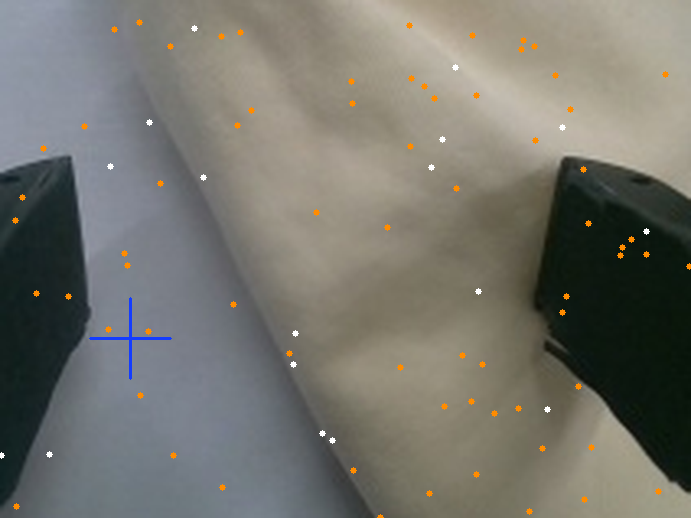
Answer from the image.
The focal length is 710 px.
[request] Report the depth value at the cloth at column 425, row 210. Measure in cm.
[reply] 9.7
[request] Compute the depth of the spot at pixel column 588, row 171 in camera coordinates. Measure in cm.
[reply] 10.3
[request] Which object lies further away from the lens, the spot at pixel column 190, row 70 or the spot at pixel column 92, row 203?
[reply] spot at pixel column 92, row 203
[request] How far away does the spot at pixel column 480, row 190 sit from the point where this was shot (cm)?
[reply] 10.1
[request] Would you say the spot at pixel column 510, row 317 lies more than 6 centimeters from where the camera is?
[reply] yes
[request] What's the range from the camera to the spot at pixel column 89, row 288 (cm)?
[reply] 11.1
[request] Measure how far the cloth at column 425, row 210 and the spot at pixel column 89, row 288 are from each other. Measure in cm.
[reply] 5.5
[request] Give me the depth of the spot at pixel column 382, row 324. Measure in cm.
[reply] 9.5
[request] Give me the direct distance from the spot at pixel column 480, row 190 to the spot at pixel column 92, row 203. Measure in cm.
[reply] 6.4
